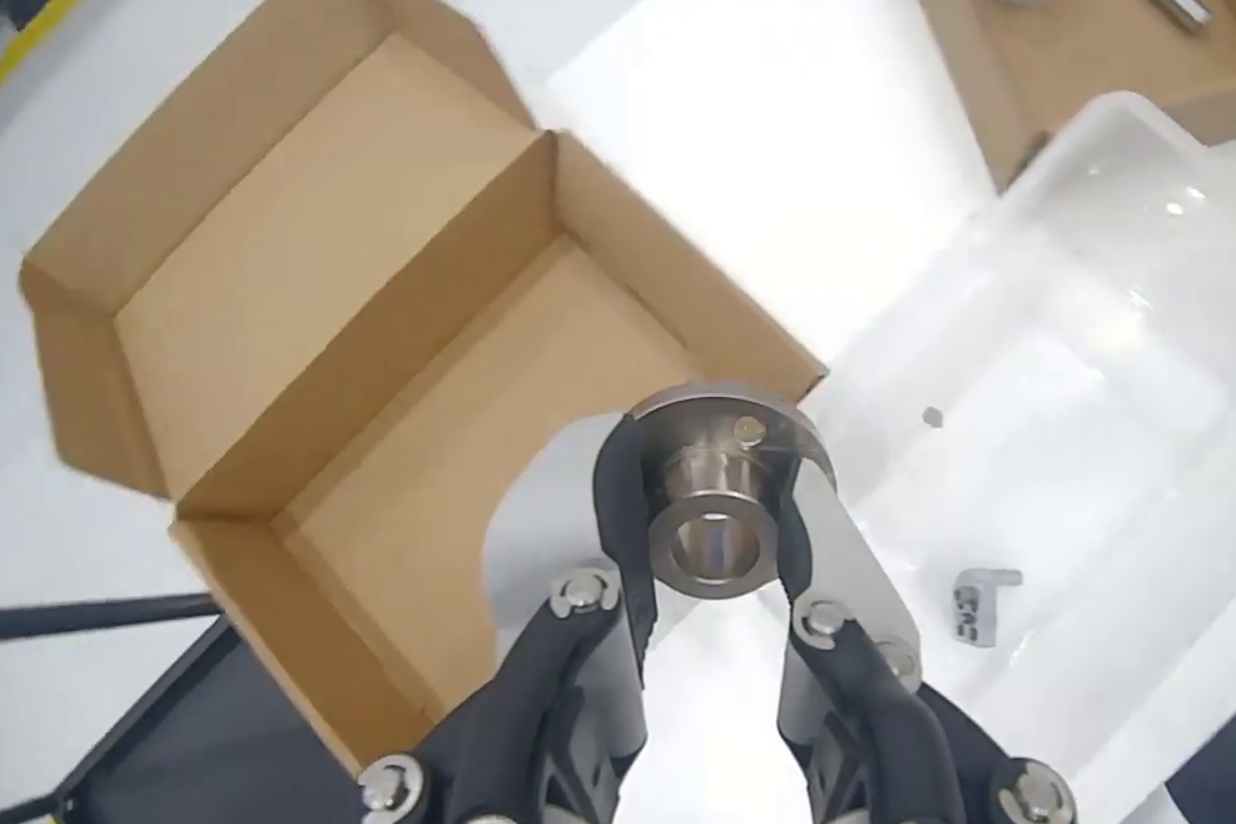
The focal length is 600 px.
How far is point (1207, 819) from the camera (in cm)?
59.4
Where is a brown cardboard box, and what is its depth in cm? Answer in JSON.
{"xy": [338, 288], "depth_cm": 35.5}
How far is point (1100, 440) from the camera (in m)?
0.342
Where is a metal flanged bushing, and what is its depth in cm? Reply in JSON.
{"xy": [721, 448], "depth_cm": 13.2}
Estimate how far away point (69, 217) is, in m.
0.363
